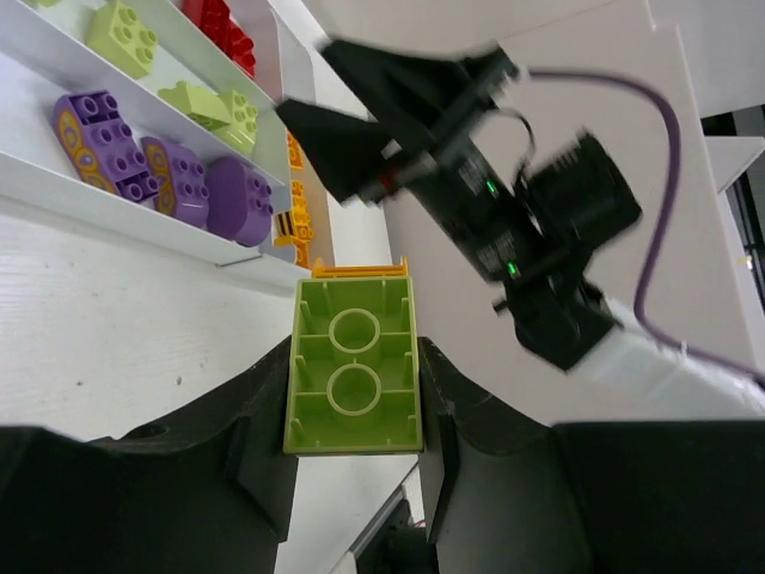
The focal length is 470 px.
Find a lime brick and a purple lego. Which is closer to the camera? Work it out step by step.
Lime brick: pixel (117, 36), depth ≈ 27.6 cm
Purple lego: pixel (240, 218), depth ≈ 34.1 cm
Compare the depths: 27.6 < 34.1
Closer to the camera: lime brick
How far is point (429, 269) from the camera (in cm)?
87.5
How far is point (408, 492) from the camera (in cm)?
69.3
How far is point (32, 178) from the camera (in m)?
0.207
